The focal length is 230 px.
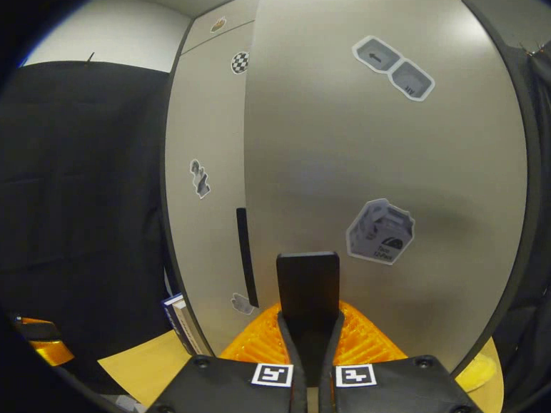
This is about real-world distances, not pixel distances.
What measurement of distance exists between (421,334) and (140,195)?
49.96 inches

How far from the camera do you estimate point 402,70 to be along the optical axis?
107mm

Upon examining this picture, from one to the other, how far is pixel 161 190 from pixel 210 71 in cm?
24.6

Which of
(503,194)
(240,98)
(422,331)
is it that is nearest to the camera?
(503,194)

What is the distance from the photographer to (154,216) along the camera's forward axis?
1.08 meters

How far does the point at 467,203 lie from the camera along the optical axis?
0.351 ft

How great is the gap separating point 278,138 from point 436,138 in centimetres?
9.8

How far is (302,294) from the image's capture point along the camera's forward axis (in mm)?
109

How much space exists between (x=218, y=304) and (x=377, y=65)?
41.9cm

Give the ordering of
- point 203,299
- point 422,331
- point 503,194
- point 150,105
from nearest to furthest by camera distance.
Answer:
1. point 503,194
2. point 422,331
3. point 203,299
4. point 150,105

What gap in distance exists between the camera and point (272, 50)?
0.13m

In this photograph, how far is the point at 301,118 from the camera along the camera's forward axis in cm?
13.0

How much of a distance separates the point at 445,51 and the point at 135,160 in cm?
131.6

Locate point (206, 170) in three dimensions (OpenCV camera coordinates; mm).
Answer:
(-100, -57, 316)

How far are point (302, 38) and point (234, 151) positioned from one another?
18.5 cm

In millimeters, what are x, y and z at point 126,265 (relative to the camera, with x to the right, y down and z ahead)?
(-876, 375, 1085)

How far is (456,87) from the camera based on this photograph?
97 millimetres

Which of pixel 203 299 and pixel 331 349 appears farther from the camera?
pixel 203 299

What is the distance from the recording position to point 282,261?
109 mm

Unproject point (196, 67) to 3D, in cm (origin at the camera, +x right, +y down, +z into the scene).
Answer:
(-15.2, -27.3, 31.9)

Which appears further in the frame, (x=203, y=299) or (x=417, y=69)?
(x=203, y=299)

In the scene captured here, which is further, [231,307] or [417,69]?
[231,307]

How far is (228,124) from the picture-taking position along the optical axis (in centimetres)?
28.6
